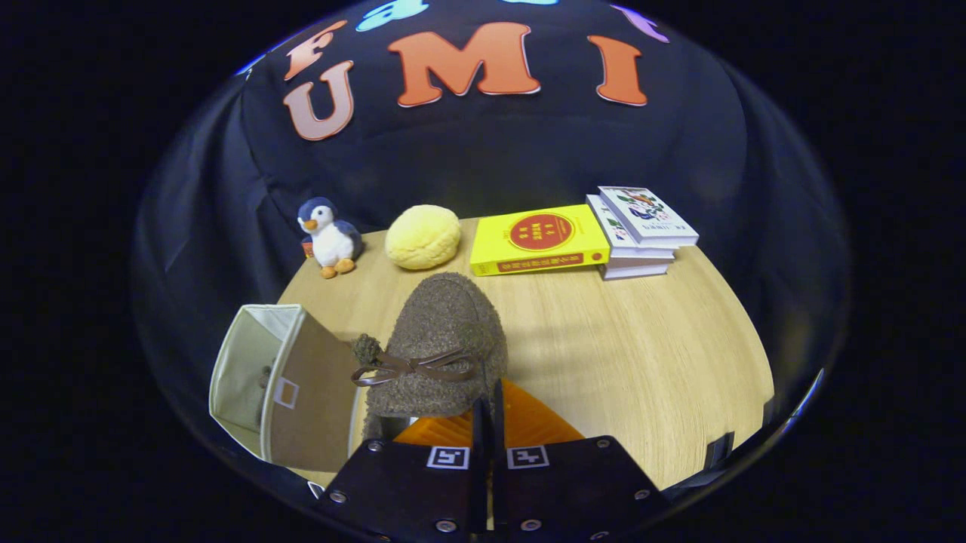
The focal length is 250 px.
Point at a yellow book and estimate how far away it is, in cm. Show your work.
Pixel: (545, 238)
Opposite edges: (473, 246), (603, 232)
Span in pixels = √((603 − 473)² + (246 − 232)²) = 131 px
Real span ≈ 27.4 cm
Depth = focal length × real span / span in pixels = 250 × 27.4 / 131 = 52.3 cm
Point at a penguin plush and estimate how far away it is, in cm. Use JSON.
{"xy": [336, 240], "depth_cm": 54.8}
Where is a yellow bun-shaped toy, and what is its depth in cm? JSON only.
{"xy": [424, 231], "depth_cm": 48.7}
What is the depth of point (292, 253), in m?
0.831
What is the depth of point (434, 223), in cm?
49.6
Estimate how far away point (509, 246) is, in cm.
49.6
